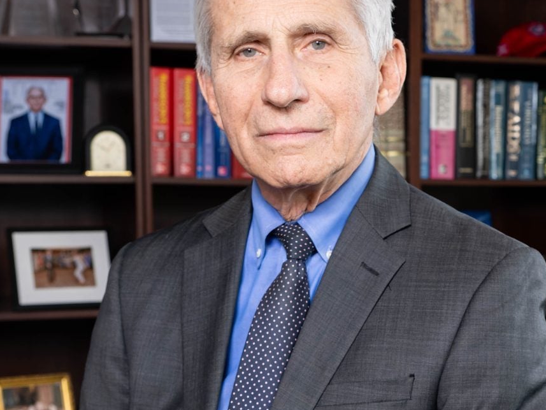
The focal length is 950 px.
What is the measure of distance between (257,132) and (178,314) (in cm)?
27

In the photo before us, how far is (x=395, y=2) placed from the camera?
292 cm

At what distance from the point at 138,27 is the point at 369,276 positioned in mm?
1711

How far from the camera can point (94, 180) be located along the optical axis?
105 inches

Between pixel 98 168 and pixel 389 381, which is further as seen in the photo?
pixel 98 168

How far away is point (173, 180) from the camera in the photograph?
2.72 m

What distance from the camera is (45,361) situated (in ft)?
9.79

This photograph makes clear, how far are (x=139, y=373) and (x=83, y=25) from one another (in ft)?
5.63

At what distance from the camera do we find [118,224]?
2900mm

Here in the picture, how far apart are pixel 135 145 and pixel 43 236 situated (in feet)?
1.36

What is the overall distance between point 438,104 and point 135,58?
0.96 metres

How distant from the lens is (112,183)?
2.74m

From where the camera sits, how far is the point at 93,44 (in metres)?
2.65

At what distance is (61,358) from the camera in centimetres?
299

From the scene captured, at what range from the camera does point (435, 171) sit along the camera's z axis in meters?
2.98

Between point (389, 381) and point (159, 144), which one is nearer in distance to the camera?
point (389, 381)

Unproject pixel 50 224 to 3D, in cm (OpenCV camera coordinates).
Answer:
(-70, 6, 298)

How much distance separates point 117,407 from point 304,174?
40 cm

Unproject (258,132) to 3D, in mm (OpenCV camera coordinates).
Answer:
(-18, -86, 1130)

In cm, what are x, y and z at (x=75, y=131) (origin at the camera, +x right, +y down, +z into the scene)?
(-60, -22, 290)

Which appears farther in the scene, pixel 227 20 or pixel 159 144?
pixel 159 144
